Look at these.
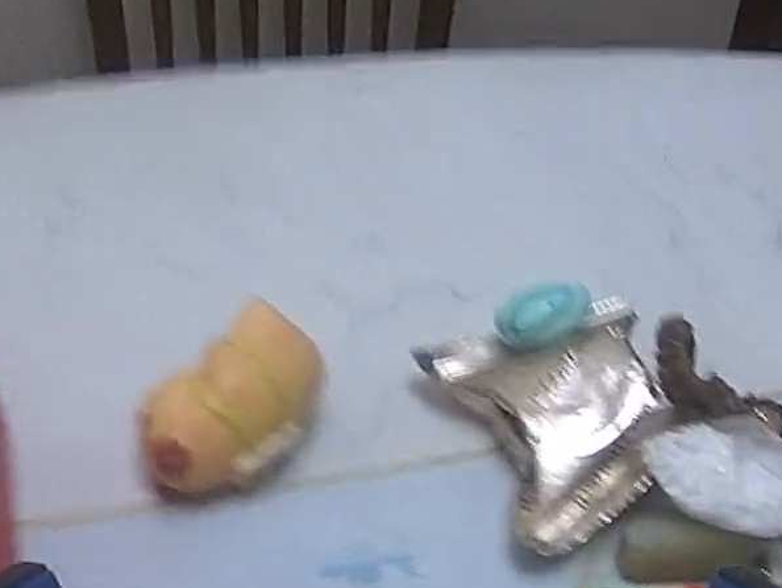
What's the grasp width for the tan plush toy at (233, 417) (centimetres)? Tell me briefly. About 5.1 cm.
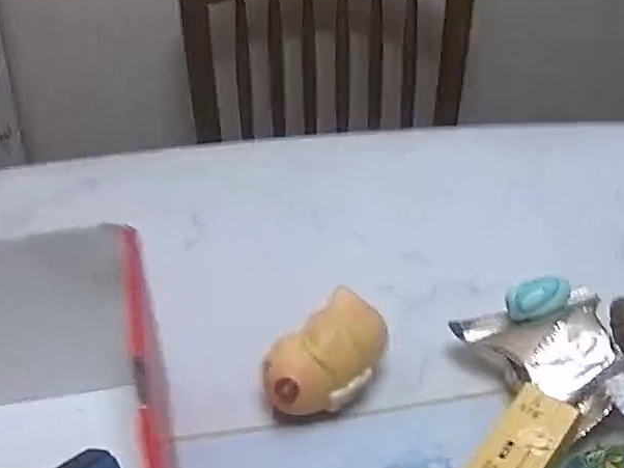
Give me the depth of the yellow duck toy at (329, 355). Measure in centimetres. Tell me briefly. 39.8 cm from the camera.
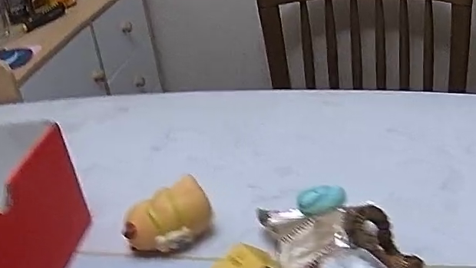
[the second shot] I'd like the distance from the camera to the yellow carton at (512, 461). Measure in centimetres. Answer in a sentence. I'd say 35.4 cm.
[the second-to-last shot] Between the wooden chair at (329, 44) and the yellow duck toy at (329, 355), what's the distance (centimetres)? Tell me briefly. About 95.2 cm.
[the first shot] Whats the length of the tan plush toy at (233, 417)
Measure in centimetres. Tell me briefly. Around 8.0 cm, longest side.
